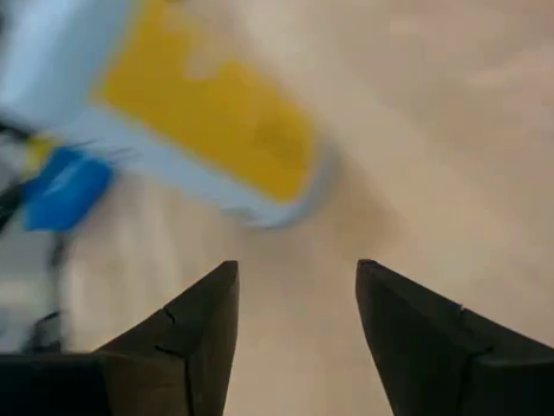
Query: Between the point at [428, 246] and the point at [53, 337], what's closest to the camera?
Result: point at [428, 246]
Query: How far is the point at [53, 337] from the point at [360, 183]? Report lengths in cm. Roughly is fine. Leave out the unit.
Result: 48
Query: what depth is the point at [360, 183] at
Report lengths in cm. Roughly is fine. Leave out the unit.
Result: 29
